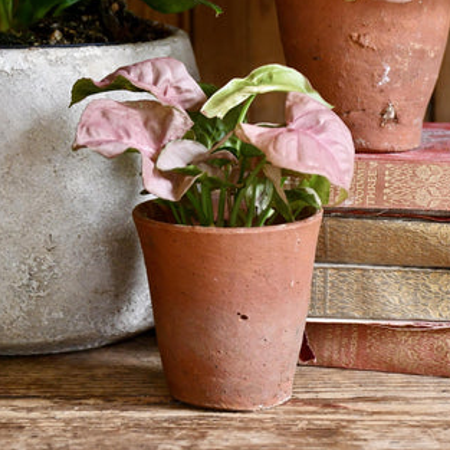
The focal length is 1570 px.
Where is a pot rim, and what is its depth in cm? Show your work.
Location: (214, 229)
Edge pixels: (132, 216), (321, 217)
Apparent span = √((321 − 132)² + (217 − 216)²) = 189 px
True span ≈ 9.4 cm
Distance = focal length × true span / apparent span = 1570 × 9.4 / 189 = 78.1 cm
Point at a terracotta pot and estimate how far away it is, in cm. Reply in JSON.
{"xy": [361, 43], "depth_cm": 81.8}
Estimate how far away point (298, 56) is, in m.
0.837
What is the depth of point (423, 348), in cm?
82.3
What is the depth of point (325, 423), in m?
0.759
